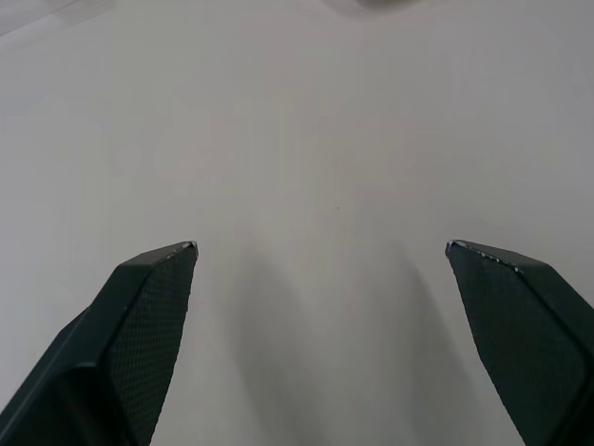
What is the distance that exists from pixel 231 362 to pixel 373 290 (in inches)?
2.21

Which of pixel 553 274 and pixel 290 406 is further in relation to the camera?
pixel 290 406

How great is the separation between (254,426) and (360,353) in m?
0.04

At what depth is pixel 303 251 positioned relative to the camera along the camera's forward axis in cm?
14.4

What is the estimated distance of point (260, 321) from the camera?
13.6 centimetres

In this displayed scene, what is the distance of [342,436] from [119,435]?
7.5 cm

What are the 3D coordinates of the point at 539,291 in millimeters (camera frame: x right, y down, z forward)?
(44, 12, 66)

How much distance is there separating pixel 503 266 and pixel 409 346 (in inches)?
2.12

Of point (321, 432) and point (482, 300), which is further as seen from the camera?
point (321, 432)

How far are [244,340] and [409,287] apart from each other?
6.1 centimetres

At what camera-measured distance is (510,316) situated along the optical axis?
2.84 inches

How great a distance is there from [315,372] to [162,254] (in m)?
0.07

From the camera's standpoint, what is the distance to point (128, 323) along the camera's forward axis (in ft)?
0.20

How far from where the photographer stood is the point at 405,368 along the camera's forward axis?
116 mm

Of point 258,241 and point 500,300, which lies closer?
point 500,300

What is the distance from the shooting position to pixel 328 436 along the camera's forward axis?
114mm

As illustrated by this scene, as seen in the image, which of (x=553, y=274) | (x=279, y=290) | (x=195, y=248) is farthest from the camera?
(x=279, y=290)

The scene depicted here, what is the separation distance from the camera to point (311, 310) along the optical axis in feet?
0.44

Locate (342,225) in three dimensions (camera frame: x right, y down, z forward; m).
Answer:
(0.018, 0.001, 0.145)

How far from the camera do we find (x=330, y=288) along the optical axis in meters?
0.14

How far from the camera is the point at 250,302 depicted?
13.9cm

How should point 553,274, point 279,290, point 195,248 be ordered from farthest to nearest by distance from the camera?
point 279,290, point 195,248, point 553,274

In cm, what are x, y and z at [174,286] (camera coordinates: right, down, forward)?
(-2.8, 1.4, 8.3)
